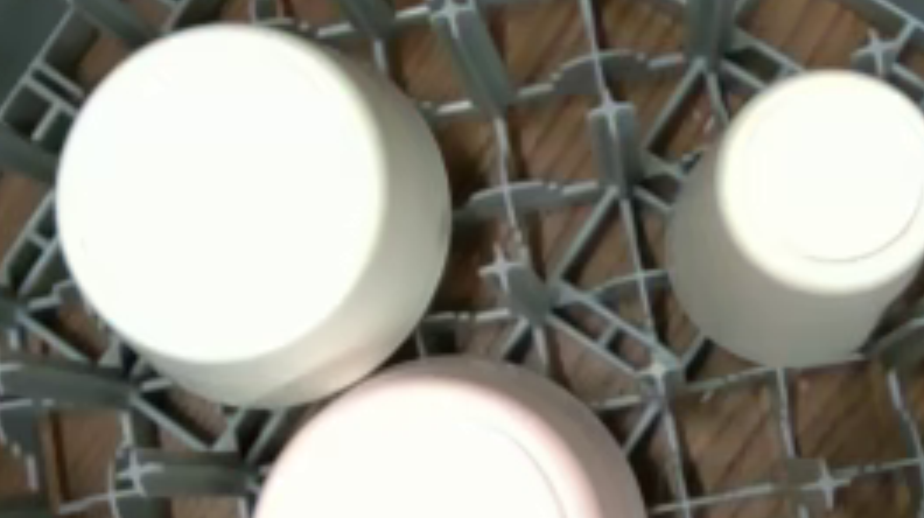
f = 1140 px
Quick one: is the small white cup under 2.8 cm wide?
no

